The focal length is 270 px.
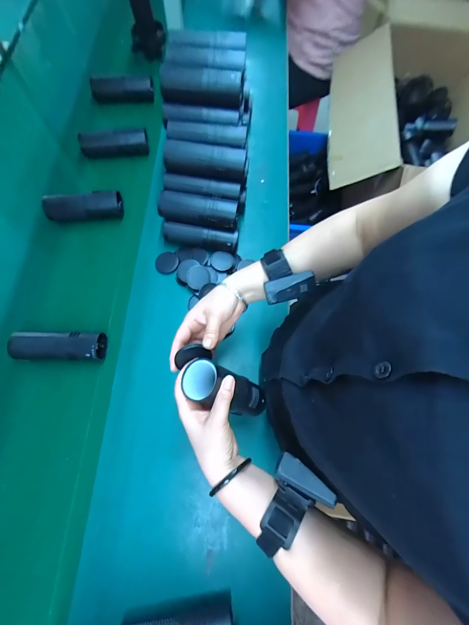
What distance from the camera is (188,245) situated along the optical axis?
2.064 feet

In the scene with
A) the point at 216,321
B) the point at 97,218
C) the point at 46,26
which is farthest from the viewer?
the point at 46,26

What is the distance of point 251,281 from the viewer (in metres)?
0.41

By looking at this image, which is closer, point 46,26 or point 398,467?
point 398,467

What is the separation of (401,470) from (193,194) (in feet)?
1.84

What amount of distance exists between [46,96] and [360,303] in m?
1.37

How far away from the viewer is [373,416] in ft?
0.59

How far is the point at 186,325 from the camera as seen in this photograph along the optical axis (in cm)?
39.6

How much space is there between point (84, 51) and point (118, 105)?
1.158 feet

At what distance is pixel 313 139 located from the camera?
1300 mm

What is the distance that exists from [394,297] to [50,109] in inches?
54.46

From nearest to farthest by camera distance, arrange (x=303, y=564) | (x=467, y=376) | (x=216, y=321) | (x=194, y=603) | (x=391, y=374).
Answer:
1. (x=467, y=376)
2. (x=391, y=374)
3. (x=303, y=564)
4. (x=216, y=321)
5. (x=194, y=603)

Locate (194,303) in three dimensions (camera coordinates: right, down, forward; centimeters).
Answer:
(-8.8, -2.0, 59.5)

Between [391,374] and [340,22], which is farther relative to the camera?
[340,22]

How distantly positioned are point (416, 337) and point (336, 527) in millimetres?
242

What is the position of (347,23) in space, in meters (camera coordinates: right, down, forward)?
(0.452, -1.158, 1.098)

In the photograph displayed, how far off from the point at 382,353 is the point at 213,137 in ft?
1.81

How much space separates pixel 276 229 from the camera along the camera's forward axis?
30.32 inches

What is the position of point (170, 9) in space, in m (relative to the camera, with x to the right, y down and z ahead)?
(-0.164, -0.783, 0.710)

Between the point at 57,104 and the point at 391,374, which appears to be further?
the point at 57,104

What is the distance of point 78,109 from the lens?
0.80 m

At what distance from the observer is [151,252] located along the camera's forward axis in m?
0.65

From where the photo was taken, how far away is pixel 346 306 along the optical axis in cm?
22.7
